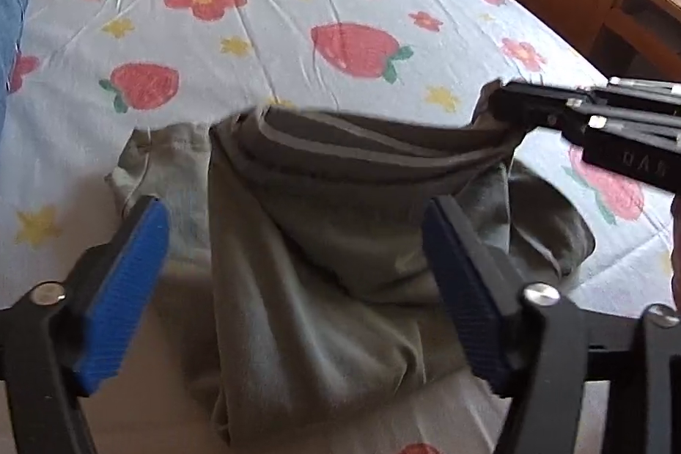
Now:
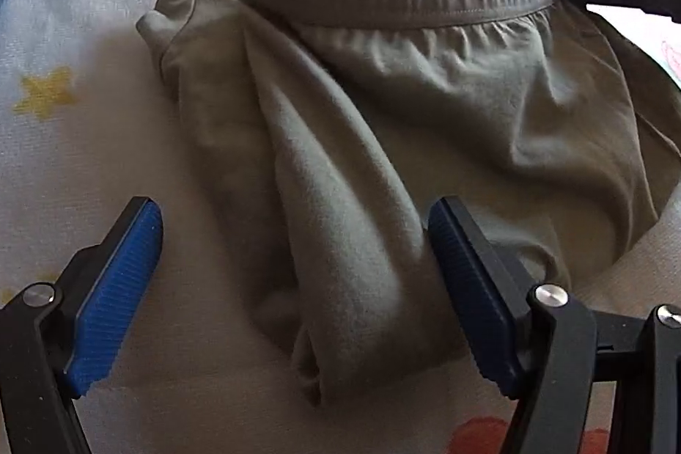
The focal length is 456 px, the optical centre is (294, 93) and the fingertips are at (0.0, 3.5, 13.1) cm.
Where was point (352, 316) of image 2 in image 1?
[258, 385]
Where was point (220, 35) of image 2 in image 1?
[168, 190]
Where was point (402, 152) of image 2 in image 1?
[307, 271]
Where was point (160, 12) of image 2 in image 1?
[122, 168]
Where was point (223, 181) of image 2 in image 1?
[164, 300]
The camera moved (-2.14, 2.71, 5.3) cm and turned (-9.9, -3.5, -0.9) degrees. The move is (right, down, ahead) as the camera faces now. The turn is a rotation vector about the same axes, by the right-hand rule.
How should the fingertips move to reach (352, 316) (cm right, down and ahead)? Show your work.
Same point in image 1: (258, 385)
Lens distortion: too large to triangulate
Depth ≈ 8.6 cm
Right of the camera ≈ 1.2 cm
Down from the camera ≈ 4.6 cm
From the fingertips = (right, down, depth) − fingertips = (1.2, 4.6, 8.6) − (0.0, 3.5, 13.1) = (1.2, 1.1, -4.5) cm
Would the fingertips close on that exact spot? maybe
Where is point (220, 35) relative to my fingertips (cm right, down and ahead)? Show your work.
Same point in image 1: (168, 190)
Lens distortion: too large to triangulate
Depth ≈ 13.7 cm
Right of the camera = (x − centre x) × depth / focal length = (220 − 294) × 13.7 / 456 = -2.2 cm
Down from the camera = (y − centre y) × depth / focal length = (35 − 93) × 13.7 / 456 = -1.7 cm
From the fingertips = (right, down, depth) − fingertips = (-2.2, -1.7, 13.7) − (0.0, 3.5, 13.1) = (-2.2, -5.2, 0.6) cm
Would the fingertips close on that exact spot? no
